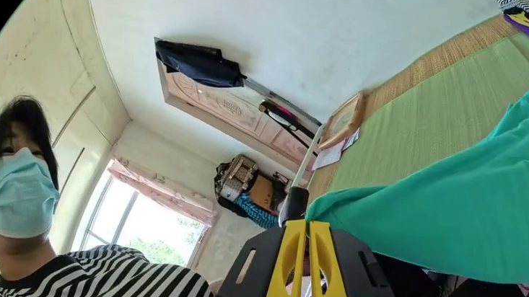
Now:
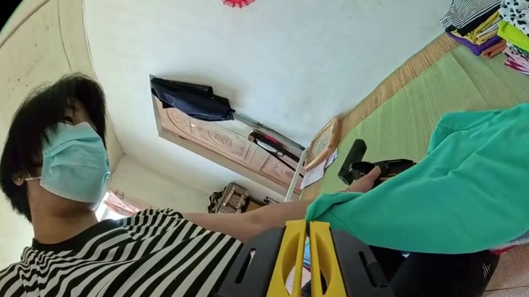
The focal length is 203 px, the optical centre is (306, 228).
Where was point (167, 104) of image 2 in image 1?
[172, 69]
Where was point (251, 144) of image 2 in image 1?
[262, 115]
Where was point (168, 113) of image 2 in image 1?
[174, 78]
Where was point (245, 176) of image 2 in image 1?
[255, 149]
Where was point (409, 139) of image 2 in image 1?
[455, 130]
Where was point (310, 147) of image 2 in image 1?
[328, 123]
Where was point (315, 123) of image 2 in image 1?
[335, 96]
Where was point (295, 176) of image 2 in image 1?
[308, 154]
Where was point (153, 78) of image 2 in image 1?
[158, 41]
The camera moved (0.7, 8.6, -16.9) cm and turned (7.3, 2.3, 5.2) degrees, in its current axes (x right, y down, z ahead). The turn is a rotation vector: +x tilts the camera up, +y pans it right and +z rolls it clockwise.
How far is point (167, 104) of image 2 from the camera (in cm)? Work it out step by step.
Match in image 1: (172, 69)
Lens distortion: too large to triangulate
Estimated depth ≈ 159.4 cm
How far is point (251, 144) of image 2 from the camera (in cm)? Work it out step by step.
Match in image 1: (262, 115)
Lens distortion: too large to triangulate
Estimated depth ≈ 223.4 cm
